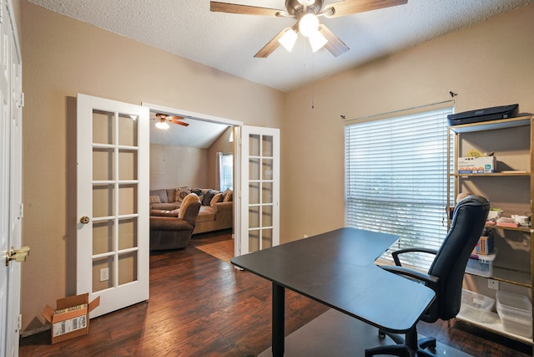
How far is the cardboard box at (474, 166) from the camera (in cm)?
198.6
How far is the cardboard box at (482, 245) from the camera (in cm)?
192.1
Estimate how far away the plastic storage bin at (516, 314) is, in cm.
181.1
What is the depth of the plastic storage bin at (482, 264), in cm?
195.2
